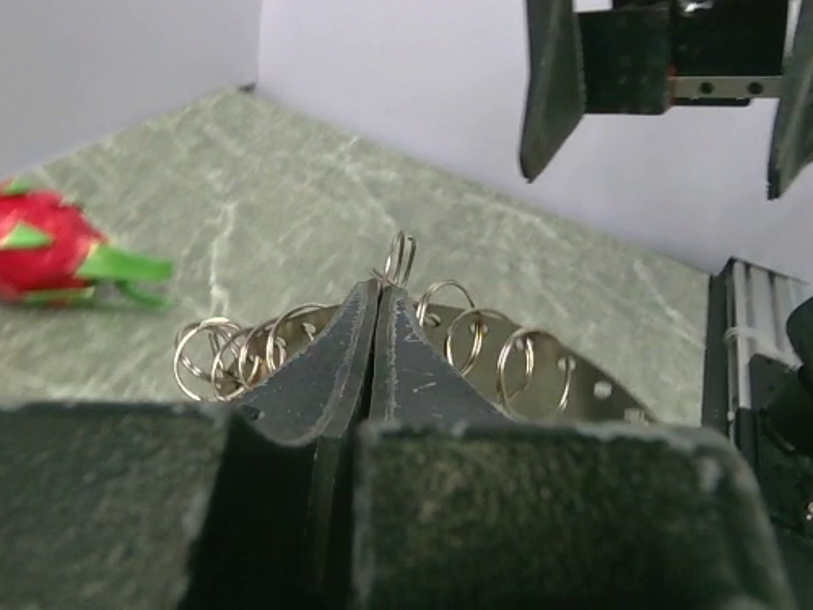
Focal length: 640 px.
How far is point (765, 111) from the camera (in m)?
0.712
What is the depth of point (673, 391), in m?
0.584
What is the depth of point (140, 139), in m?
0.761
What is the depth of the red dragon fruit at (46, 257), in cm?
50.6
